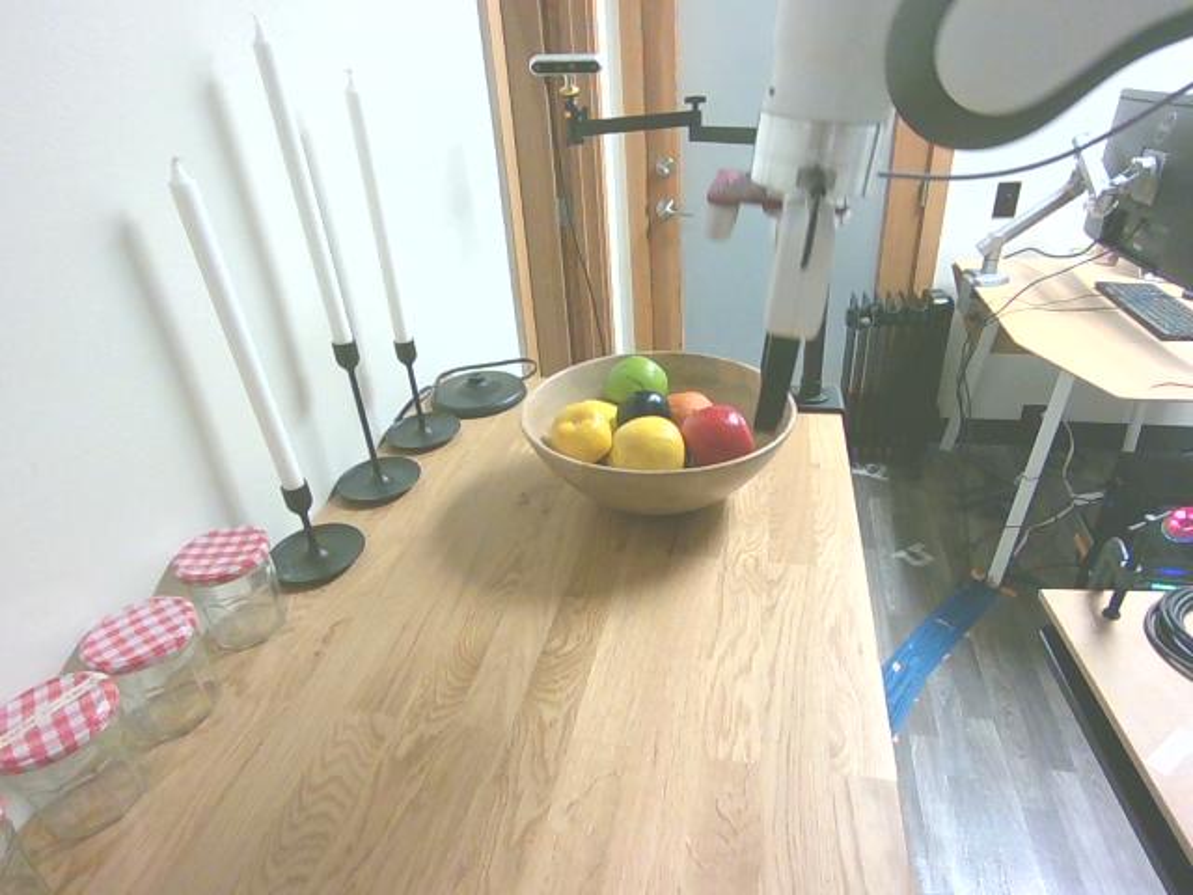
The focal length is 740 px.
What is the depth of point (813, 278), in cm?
46.9
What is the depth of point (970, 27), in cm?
35.0
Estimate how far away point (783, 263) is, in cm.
46.9
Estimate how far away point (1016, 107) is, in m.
0.364
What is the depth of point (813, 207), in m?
0.444
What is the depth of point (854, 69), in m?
0.456
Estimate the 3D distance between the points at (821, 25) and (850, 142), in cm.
7.2
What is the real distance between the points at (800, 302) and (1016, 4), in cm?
18.7
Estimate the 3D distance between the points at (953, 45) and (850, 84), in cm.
11.0
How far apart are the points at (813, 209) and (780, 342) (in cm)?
11.3
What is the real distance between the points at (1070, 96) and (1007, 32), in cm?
4.8
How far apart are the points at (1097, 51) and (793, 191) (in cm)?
18.7
